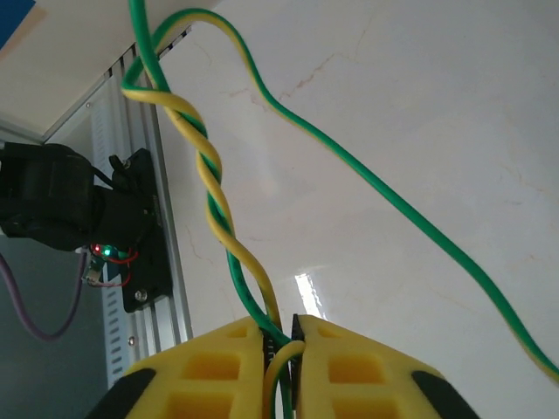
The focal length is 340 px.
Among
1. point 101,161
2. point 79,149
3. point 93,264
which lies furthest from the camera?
point 79,149

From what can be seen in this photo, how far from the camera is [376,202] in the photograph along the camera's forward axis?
266 mm

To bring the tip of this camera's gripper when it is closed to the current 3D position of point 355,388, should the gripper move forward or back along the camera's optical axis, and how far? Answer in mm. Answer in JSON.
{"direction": "back", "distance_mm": 34}

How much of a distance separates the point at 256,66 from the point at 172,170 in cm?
15.4

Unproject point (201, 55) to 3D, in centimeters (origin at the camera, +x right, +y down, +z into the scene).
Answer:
(-9.8, -19.8, 43.9)

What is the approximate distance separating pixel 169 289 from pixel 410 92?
0.296 meters

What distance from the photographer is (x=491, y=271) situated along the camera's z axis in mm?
214

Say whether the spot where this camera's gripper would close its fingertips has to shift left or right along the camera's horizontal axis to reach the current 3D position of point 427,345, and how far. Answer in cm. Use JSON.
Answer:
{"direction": "right", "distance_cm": 9.7}

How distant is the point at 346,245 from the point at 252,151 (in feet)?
0.465

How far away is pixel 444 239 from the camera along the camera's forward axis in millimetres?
233

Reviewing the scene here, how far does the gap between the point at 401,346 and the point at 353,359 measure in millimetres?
184

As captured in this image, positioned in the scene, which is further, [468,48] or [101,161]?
[101,161]

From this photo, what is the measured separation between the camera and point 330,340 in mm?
76

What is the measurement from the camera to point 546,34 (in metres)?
0.231

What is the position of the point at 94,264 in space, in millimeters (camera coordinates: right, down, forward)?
(-214, 64, 399)

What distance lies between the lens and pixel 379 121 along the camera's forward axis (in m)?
0.281

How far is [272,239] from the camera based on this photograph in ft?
1.013

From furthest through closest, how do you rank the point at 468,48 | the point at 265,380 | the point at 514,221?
the point at 468,48, the point at 514,221, the point at 265,380

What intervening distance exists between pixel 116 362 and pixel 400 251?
33.1 centimetres

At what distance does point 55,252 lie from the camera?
0.513 metres

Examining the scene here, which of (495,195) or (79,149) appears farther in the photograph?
(79,149)

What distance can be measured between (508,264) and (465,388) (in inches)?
3.15

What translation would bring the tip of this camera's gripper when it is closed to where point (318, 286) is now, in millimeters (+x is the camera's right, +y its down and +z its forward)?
(31, 28, 180)

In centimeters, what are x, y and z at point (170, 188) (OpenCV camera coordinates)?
(-12.6, -2.4, 40.4)

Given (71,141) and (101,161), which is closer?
(101,161)

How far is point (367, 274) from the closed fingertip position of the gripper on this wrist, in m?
0.175

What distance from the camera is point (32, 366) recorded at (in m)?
0.472
